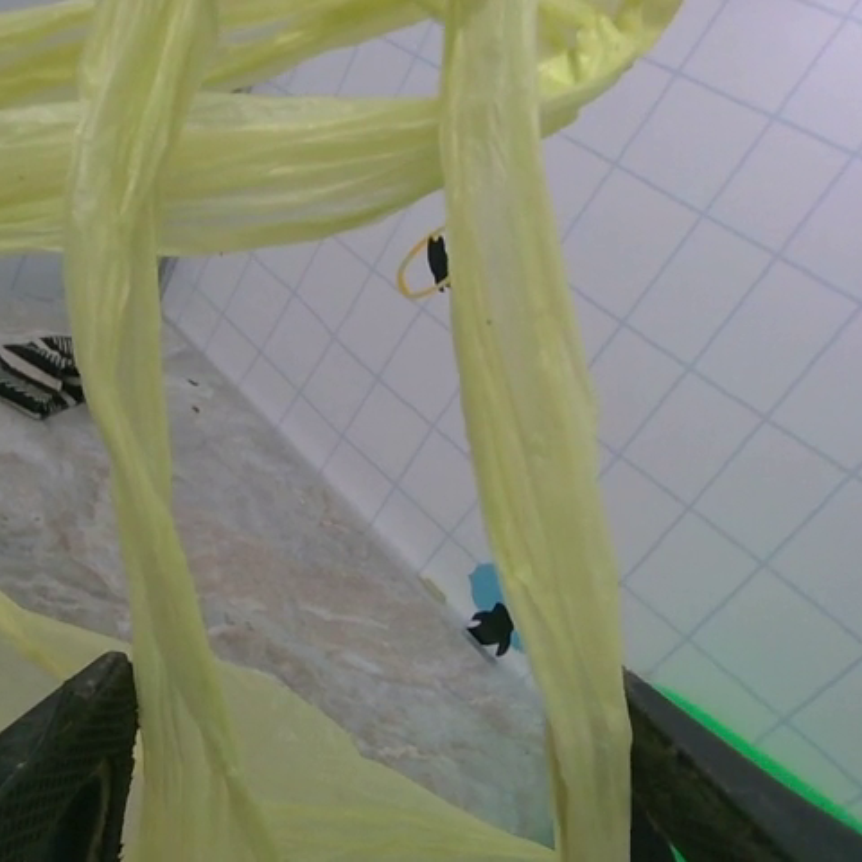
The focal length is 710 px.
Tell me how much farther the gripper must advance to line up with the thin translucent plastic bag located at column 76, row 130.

About 2.7 cm along the axis.

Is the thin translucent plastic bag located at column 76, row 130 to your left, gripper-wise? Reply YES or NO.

YES

